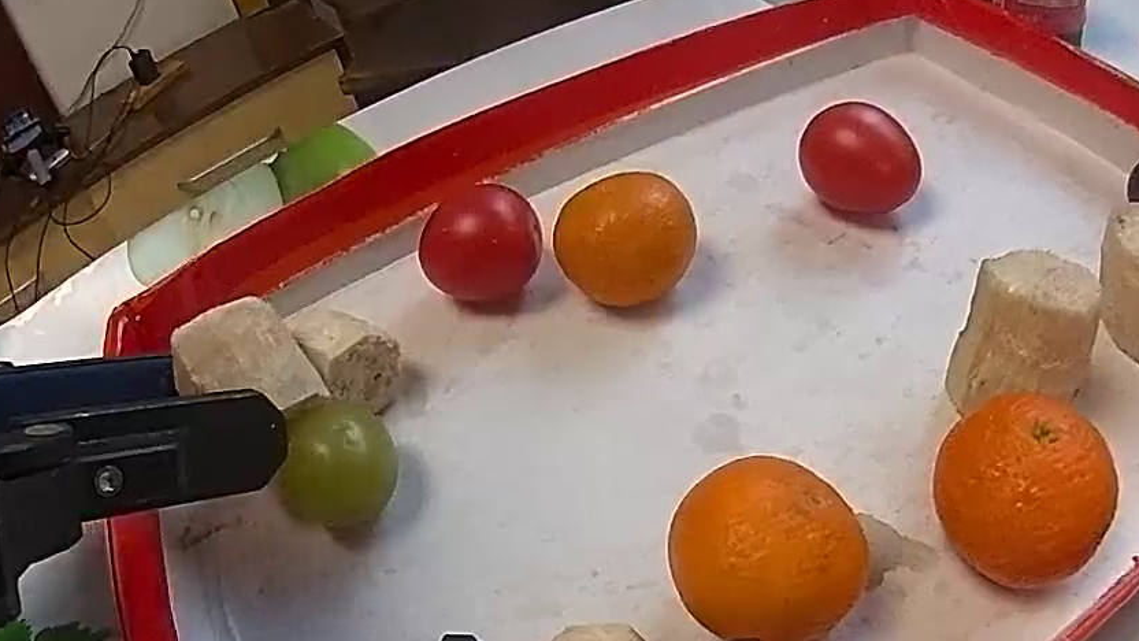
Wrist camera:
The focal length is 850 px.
If the orange at column 767, row 549 swapped spots with whatever lies at the centre of the frame, would the centre item head right or left?
Answer:
Right
If this photo were rotated 180 degrees, would the orange at column 767, row 549 end up left of centre?
Answer:
Yes
